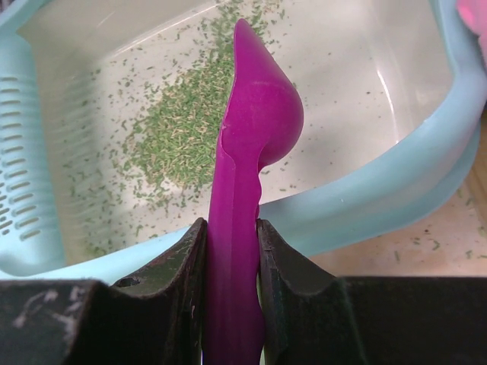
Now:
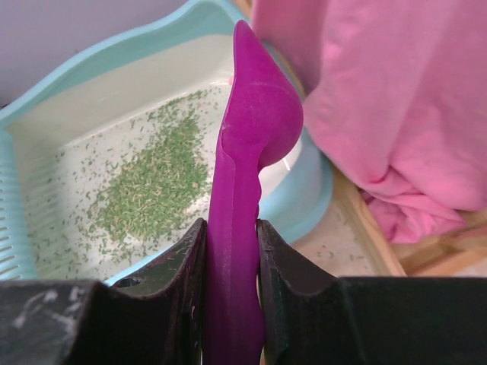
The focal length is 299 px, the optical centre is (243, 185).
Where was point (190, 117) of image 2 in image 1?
[254, 25]
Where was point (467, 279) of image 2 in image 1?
on the gripper
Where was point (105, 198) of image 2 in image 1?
[142, 130]
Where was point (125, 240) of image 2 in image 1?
[162, 185]
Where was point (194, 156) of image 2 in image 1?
hidden
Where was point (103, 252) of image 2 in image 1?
[138, 195]
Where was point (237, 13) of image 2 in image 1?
out of view
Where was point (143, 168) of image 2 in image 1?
[187, 95]
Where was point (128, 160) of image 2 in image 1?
[171, 83]
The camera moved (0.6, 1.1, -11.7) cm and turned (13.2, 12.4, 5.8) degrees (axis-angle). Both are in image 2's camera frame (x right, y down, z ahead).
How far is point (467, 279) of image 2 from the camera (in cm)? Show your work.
In image 1: it moves with the camera, so can't triangulate
Depth by eye ≈ 3.5 cm
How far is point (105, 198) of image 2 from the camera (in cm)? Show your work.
In image 1: (142, 130)
Lens distortion: small
Corrected for the turn = (142, 130) rotated by (-13.2, -12.4, -5.8) degrees = (63, 212)
Disparity in x = 63 − 105 = -42 px
Pixels from centre = 63 − 243 = -180 px
Depth = (focal length × move right − pixels from centre × move ahead) / disparity = (299 × 0.6 − (-180) × (-11.7)) / (-42) = (179.4 − 2106) / (-42) = -1926.6 / (-42) = 45.9 cm
